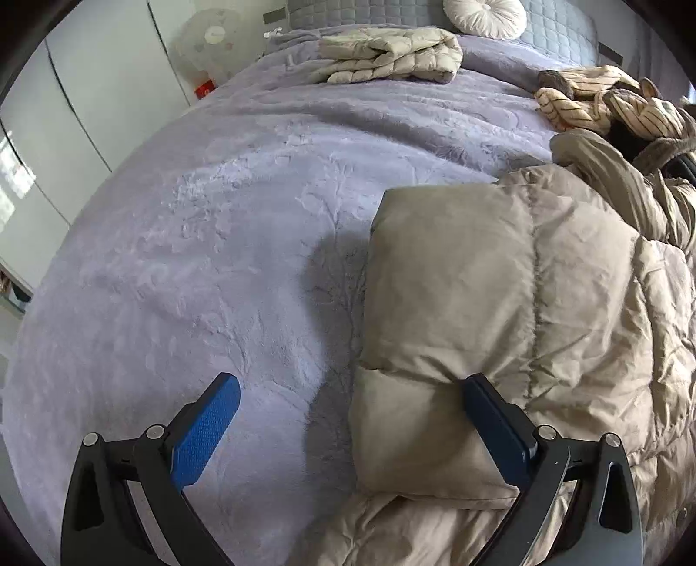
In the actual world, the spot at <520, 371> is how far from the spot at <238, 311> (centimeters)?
17.4 centimeters.
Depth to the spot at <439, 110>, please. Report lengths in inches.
11.8 inches.
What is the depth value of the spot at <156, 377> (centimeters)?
15.4 centimeters.
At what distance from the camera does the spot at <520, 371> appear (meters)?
0.101 meters.
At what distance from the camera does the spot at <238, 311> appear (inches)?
6.9 inches.
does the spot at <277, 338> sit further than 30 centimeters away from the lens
No.
